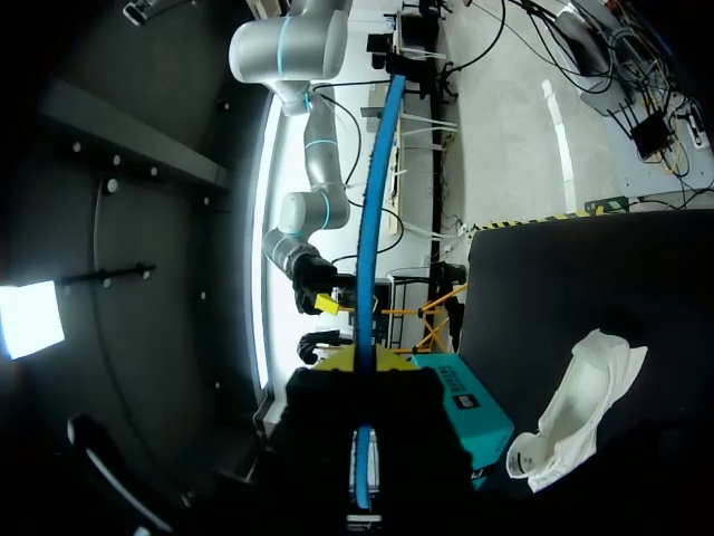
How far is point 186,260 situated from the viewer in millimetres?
2440

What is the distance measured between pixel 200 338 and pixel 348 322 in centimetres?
218.4

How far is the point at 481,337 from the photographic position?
22.24 inches

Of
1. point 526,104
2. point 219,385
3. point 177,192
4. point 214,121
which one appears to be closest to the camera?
point 526,104

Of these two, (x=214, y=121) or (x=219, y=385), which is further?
(x=219, y=385)

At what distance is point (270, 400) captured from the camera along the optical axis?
3289 mm

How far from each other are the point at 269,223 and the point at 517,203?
114.87 inches

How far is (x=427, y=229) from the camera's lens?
3.180 metres

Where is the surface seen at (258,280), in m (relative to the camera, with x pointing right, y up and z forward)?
(-1.406, -0.244, 2.961)

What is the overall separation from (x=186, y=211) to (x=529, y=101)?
12.189 feet

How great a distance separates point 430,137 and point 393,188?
115.5cm

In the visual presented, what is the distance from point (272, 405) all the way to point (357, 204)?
3582 mm

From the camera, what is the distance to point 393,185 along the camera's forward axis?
2.720 m

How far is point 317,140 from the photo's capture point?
62.5cm

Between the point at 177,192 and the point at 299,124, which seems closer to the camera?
the point at 177,192

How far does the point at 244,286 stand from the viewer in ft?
9.167

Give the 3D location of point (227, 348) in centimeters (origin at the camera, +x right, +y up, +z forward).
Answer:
(-204.8, -130.6, 296.6)

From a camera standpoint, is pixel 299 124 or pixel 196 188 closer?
pixel 196 188

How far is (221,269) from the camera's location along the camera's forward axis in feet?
9.387

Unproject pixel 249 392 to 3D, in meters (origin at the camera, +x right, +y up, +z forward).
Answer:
(-1.810, -2.080, 3.037)

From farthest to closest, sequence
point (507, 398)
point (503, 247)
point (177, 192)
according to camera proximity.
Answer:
point (177, 192), point (503, 247), point (507, 398)

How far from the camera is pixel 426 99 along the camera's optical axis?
2.811 metres

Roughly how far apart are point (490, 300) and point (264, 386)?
147.74 inches
